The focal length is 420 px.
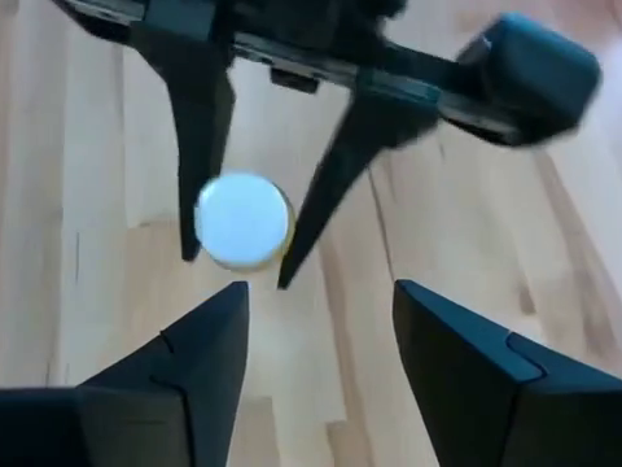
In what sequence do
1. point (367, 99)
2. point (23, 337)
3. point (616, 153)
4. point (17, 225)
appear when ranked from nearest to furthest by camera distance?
point (367, 99)
point (23, 337)
point (17, 225)
point (616, 153)

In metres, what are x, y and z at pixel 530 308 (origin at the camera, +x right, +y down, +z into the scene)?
(0.141, 0.048, 0.278)

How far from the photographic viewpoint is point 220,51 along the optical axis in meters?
0.137

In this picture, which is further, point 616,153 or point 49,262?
point 616,153

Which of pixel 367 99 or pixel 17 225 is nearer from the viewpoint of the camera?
pixel 367 99

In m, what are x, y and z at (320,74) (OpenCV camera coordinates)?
(0.003, -0.057, 0.152)

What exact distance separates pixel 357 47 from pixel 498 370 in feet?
0.371

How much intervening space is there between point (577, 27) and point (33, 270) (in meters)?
0.450

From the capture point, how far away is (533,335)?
273mm

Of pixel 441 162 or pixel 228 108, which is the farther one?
pixel 441 162

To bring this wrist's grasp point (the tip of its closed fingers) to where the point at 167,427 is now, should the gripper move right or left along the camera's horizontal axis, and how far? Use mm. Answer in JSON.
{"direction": "left", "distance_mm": 23}

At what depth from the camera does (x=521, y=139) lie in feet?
0.514

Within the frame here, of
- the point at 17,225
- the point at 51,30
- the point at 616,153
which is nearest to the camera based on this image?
the point at 17,225

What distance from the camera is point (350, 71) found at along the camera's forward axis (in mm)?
147

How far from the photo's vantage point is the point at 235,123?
314 mm

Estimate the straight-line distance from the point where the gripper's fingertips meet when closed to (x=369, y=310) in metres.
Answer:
0.172

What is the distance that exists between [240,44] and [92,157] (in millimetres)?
209

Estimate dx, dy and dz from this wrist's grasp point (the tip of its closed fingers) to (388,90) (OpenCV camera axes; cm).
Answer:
(2.1, -6.7, 3.6)

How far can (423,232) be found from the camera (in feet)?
0.956

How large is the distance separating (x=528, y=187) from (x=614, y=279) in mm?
80

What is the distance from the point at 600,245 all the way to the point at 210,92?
0.915 ft

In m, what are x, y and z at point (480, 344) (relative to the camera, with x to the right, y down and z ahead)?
(0.028, 0.019, 0.072)

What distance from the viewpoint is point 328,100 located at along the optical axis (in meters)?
0.321

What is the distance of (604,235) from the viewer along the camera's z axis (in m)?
0.292

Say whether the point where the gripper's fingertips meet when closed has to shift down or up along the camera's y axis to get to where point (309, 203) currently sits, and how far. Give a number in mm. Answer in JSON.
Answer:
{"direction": "up", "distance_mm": 28}

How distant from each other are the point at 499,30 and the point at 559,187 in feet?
0.684

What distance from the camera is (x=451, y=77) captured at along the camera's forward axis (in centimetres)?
14.5
